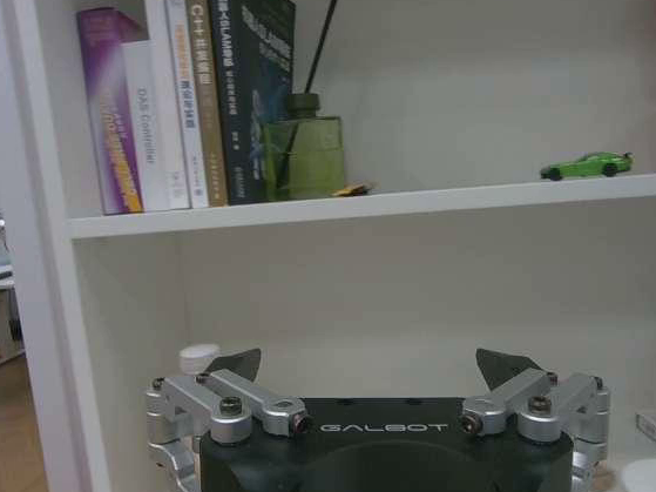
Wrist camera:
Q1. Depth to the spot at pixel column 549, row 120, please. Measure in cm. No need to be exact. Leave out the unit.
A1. 61

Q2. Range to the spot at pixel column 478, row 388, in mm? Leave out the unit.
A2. 662

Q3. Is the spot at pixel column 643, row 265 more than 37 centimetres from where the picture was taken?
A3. yes

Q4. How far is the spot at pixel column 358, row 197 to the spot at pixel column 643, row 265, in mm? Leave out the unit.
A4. 474

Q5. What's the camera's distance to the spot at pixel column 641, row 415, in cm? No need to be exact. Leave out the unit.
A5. 61

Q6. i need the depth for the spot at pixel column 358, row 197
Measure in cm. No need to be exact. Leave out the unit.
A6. 41

